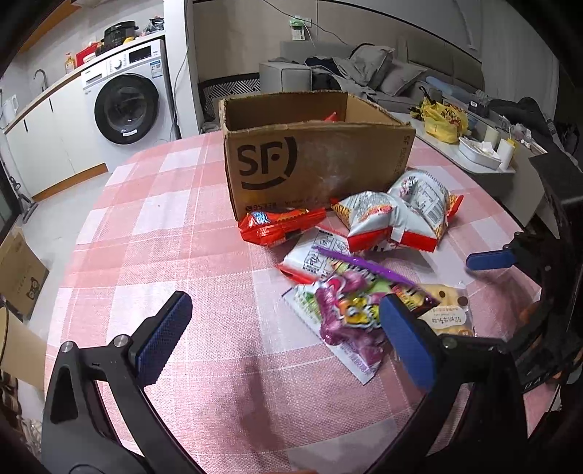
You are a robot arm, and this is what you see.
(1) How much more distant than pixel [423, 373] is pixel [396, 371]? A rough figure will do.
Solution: 8 cm
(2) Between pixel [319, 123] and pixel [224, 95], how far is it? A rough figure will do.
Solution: 238 cm
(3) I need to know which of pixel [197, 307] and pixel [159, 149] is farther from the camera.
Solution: pixel [159, 149]
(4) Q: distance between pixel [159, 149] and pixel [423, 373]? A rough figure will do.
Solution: 62 cm
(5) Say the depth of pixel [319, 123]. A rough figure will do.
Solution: 21 cm
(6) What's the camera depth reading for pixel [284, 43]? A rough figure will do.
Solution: 173 cm
